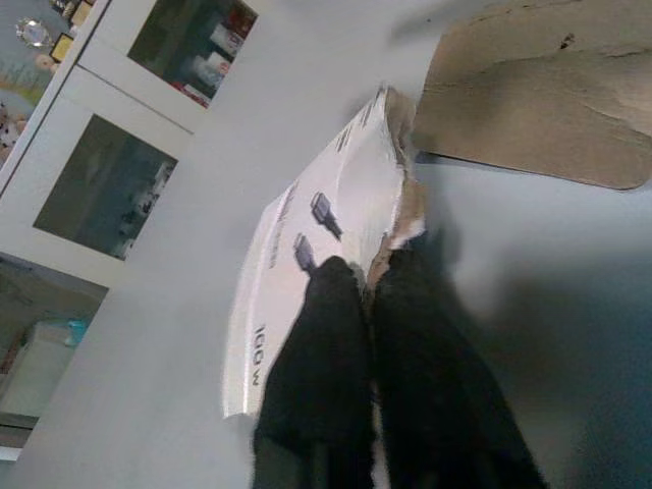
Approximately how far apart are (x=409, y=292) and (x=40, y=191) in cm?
90.0

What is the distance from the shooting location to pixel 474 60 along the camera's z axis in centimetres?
14.1

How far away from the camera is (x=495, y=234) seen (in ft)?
0.342

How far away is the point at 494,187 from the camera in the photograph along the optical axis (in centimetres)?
11.2

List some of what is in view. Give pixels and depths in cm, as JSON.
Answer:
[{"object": "torn carton", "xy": [305, 265], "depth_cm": 14.0}]

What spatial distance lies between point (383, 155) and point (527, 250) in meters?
0.044

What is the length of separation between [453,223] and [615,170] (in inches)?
1.57

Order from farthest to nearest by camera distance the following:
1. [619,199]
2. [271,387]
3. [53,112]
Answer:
[53,112], [619,199], [271,387]

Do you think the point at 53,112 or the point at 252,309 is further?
the point at 53,112

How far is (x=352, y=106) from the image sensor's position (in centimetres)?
22.1

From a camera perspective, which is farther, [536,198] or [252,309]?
[252,309]

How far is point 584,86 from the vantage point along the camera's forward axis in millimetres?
103

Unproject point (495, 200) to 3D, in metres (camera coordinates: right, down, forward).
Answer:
(0.044, -0.011, 0.109)

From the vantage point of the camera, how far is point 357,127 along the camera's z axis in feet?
0.451

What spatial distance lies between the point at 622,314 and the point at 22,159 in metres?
0.932

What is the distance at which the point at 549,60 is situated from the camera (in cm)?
11.5

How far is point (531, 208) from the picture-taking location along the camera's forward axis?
3.95 inches

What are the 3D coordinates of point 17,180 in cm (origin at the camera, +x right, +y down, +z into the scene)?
(-56.9, -11.3, 75.9)
